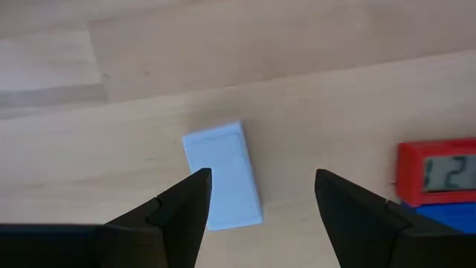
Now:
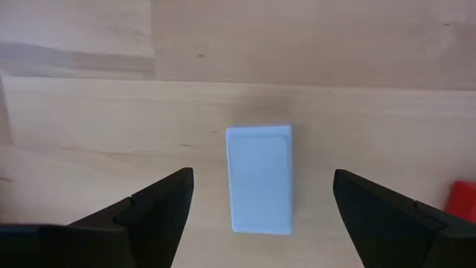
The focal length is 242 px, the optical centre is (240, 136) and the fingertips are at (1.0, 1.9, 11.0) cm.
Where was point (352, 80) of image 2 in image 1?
[289, 70]
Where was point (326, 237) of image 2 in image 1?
[297, 219]
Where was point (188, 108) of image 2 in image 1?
[145, 124]
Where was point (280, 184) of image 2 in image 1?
[241, 179]
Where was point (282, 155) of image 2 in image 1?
[237, 151]
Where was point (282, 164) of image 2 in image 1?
[239, 159]
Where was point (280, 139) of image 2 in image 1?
[233, 137]
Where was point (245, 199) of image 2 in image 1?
[214, 199]
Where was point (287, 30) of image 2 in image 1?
[221, 36]
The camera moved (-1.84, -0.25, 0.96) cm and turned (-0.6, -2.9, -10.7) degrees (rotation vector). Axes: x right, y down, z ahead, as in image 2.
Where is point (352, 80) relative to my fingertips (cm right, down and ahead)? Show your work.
Match in image 1: (289, 70)
Lens distortion: small
With the camera's turn undone = (289, 70) rotated by (0.6, 2.9, 10.7) degrees = (314, 78)
Parallax in x = 314 - 352 = -38 px
Pixels from centre = 314 - 240 = 74 px
Depth = (focal length * move right - pixels from centre * move ahead) / parallax = (242 * (-1.84) - 74 * 0.96) / (-38) = (-445.28 - 71.04) / (-38) = -516.32 / (-38) = 13.6 cm
Right of the camera = (x - centre x) * depth / focal length = (352 - 240) * 13.6 / 242 = 6.3 cm
Down from the camera = (y - centre y) * depth / focal length = (80 - 136) * 13.6 / 242 = -3.1 cm
From the fingertips = (right, down, depth) - fingertips = (6.3, -3.1, 13.6) - (1.0, 1.9, 11.0) = (5.3, -5.0, 2.6) cm
If I closed now, would that point be between the fingertips? no
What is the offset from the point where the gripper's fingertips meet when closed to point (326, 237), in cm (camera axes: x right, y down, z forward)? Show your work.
Match in image 1: (297, 219)
Lens distortion: small
With the camera's turn undone = (297, 219) rotated by (0.6, 2.9, 10.7) degrees = (293, 227)
Parallax in x = 293 - 326 = -33 px
Pixels from centre = 293 - 240 = 53 px
Depth = (focal length * move right - pixels from centre * move ahead) / parallax = (242 * (-1.84) - 53 * 0.96) / (-33) = (-445.28 - 50.88) / (-33) = -496.16 / (-33) = 15.0 cm
Right of the camera = (x - centre x) * depth / focal length = (326 - 240) * 15.0 / 242 = 5.3 cm
Down from the camera = (y - centre y) * depth / focal length = (237 - 136) * 15.0 / 242 = 6.3 cm
From the fingertips = (right, down, depth) - fingertips = (5.3, 6.3, 15.0) - (1.0, 1.9, 11.0) = (4.3, 4.4, 4.0) cm
If I closed now, would that point be between the fingertips? no
